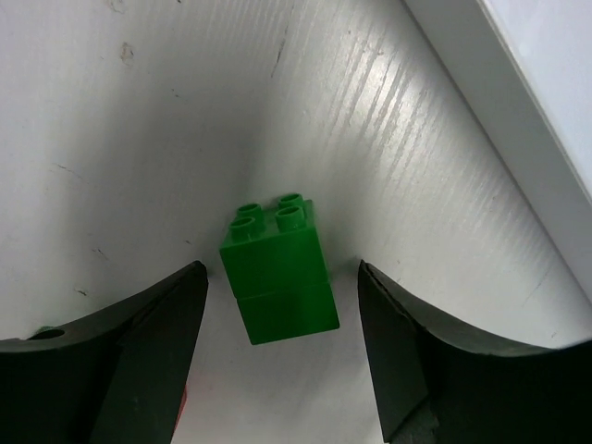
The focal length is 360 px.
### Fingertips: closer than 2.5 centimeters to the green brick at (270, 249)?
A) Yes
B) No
B)

